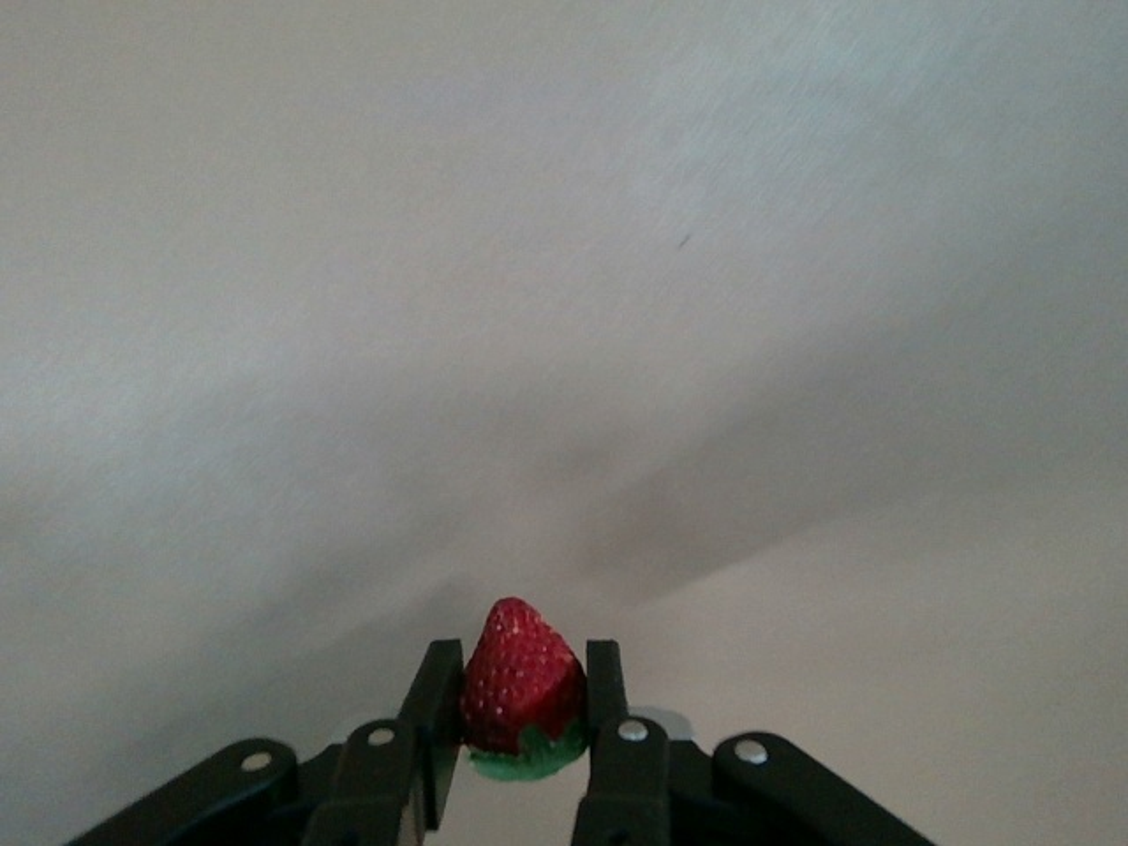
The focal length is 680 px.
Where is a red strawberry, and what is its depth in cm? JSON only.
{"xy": [526, 682], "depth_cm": 14.4}
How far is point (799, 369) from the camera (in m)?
0.205
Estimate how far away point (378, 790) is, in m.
0.099
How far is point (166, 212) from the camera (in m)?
0.196
